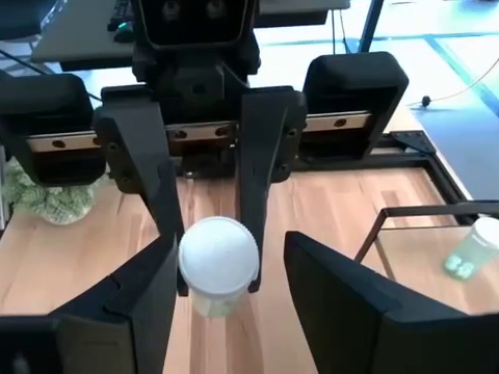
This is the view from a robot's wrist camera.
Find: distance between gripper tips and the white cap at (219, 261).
8mm, roughly.
